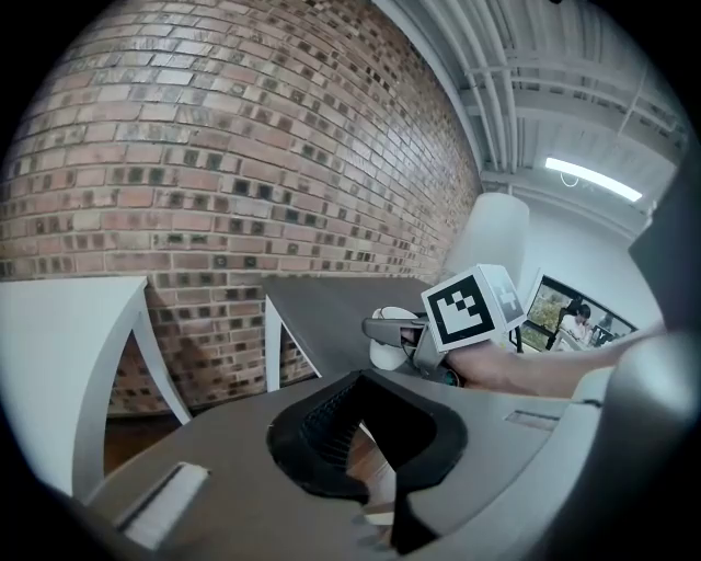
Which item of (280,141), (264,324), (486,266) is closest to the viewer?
(486,266)

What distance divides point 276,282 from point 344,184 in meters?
0.481

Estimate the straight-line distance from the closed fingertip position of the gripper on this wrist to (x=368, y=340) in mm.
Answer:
285

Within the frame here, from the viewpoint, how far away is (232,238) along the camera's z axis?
0.448 meters

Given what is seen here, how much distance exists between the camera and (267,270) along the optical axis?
569 mm

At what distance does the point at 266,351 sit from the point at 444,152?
1775 mm

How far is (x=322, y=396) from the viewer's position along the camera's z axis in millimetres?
74

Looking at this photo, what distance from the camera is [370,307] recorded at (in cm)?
56.7

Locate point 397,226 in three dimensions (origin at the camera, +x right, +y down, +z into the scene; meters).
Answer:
(0.262, -0.345, 0.974)

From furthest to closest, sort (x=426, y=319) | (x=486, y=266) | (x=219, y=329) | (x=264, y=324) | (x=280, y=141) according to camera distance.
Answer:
(x=264, y=324), (x=219, y=329), (x=280, y=141), (x=426, y=319), (x=486, y=266)

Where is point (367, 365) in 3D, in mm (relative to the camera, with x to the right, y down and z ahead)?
(25, 161, 298)

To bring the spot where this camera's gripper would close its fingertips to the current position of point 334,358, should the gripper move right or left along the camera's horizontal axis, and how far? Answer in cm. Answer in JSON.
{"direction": "left", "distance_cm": 4.6}

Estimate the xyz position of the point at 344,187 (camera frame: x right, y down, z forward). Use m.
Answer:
(-0.043, -0.399, 0.643)

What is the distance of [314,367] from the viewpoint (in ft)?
0.935

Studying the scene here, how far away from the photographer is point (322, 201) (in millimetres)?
607

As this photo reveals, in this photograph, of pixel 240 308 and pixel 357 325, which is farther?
pixel 240 308

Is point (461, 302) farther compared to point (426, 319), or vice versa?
point (426, 319)

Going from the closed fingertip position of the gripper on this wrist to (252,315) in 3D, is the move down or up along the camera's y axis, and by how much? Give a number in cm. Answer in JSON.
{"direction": "down", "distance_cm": 7.7}

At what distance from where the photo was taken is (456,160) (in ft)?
3.921

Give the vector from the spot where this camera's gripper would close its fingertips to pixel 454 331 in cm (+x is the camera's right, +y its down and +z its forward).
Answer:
(8.4, -0.8, 2.6)

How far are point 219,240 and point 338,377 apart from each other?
21.91 inches

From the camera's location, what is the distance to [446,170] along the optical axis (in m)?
1.137

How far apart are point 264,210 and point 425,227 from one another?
3.776 ft

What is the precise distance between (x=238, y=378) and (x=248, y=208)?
2.444 ft

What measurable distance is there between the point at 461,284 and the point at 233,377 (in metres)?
0.922

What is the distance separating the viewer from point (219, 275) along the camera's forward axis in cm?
45.7

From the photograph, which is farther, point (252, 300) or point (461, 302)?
point (252, 300)
